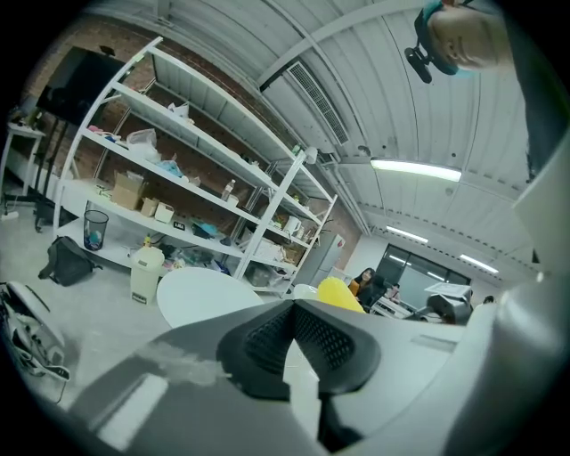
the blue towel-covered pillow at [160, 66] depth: Can't see any blue towel-covered pillow.
